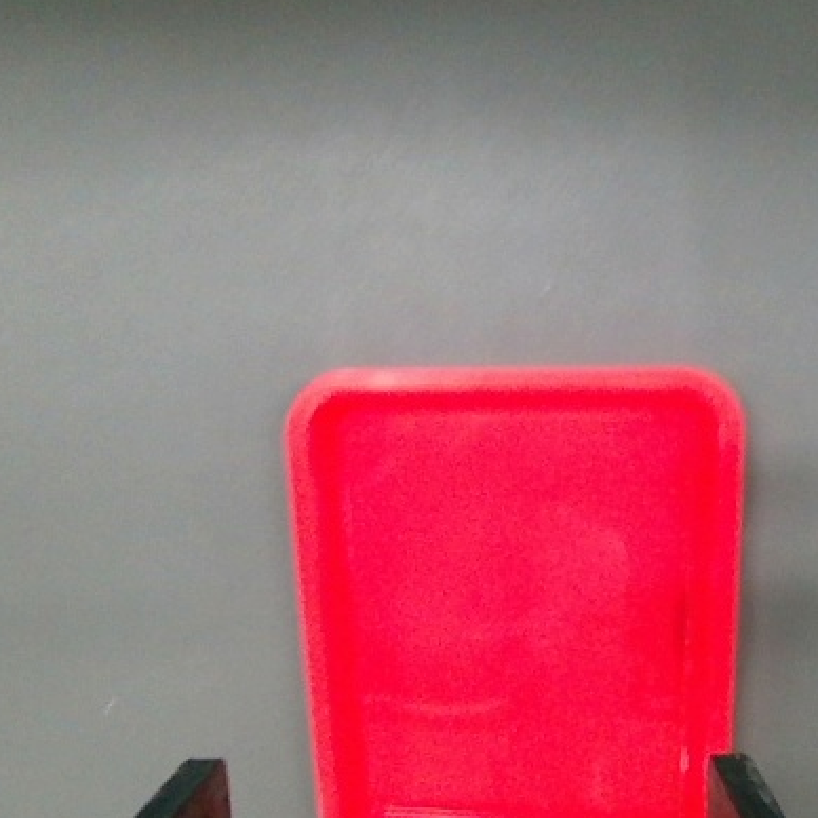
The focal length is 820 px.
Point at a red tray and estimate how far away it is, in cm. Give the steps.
Position in the image: (519, 534)
Endpoints: (304, 626), (734, 626)
Apparent size = 734 − 304 = 430 px
True size ≈ 26.8 cm
Distance from the camera = focal length × true size ÷ apparent size = 820 × 26.8 ÷ 430 = 51.1 cm
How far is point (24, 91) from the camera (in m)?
0.475
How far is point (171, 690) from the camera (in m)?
0.563
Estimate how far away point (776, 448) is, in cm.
48.2
